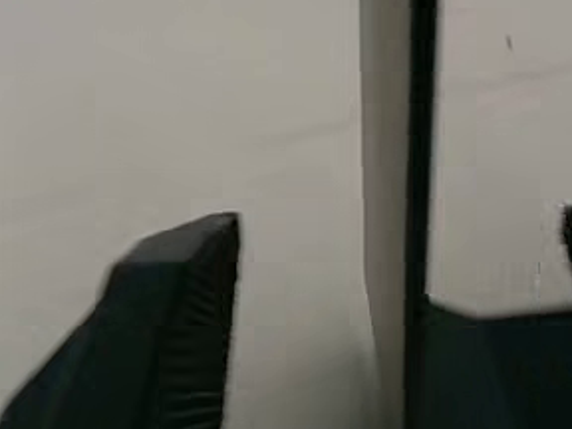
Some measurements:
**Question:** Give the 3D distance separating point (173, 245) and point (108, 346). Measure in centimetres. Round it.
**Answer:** Best guess: 2 cm.

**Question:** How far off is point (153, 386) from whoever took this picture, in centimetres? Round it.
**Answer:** The camera is 7 cm from point (153, 386).

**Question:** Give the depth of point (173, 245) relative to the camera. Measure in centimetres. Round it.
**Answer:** The camera is 8 cm from point (173, 245).

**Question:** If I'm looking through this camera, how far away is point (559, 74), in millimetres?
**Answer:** Point (559, 74) sits about 228 mm away.

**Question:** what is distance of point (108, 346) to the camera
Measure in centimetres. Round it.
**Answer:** Roughly 7 cm.

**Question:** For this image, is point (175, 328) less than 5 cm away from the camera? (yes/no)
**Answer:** No

